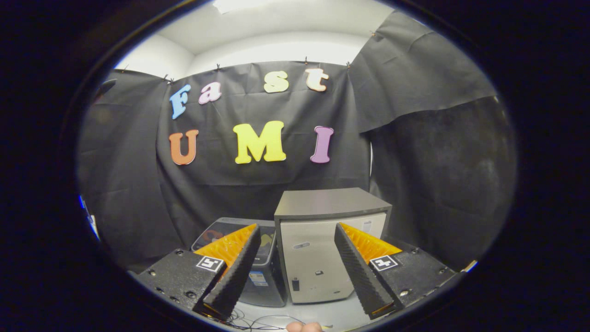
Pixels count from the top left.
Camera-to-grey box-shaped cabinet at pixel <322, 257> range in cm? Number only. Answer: 45.3
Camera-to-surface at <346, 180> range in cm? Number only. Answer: 106.8
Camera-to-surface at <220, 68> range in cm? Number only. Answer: 89.1
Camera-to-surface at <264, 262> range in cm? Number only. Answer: 43.5
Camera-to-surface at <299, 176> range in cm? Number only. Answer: 105.9
